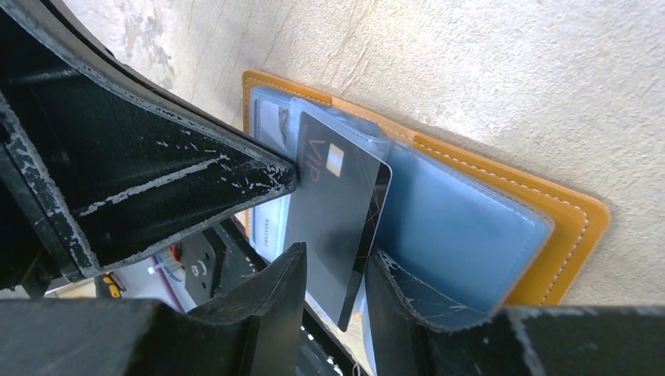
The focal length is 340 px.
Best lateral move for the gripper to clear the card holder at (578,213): left.
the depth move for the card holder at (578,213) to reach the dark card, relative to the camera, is farther
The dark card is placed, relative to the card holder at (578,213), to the left in this shot.
